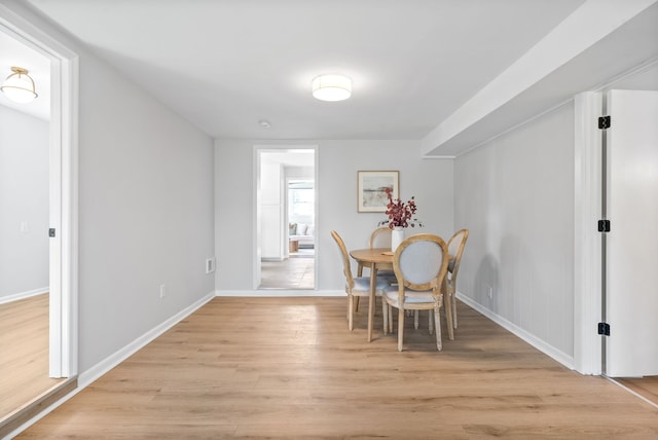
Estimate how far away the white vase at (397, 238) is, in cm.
326.4
